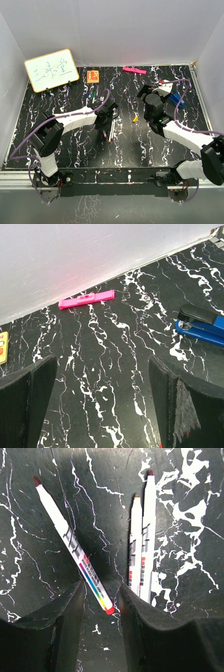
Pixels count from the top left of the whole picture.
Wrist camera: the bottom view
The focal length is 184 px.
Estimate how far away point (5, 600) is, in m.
0.176
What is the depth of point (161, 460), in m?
0.130
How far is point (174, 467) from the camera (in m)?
0.133
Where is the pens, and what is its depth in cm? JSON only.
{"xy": [71, 544], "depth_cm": 14.3}
